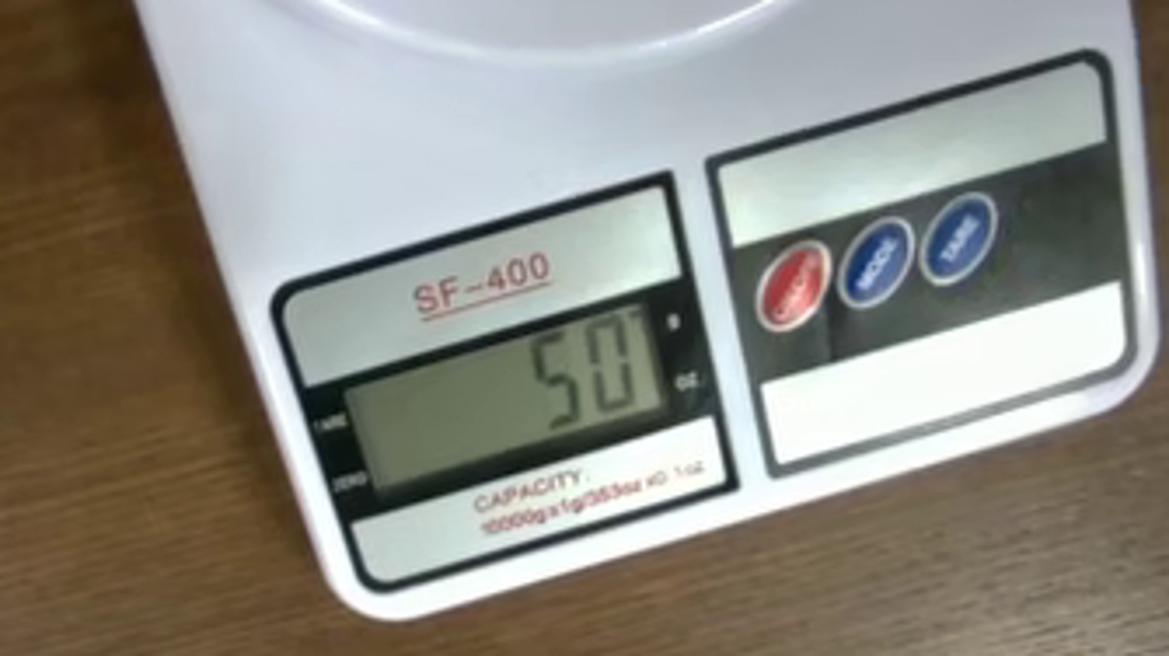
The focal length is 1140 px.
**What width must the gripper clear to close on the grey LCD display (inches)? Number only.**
0.7

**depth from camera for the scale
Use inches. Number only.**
7.1

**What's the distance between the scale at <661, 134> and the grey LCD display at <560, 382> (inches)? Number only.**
1.7

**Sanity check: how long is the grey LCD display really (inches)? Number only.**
2.0

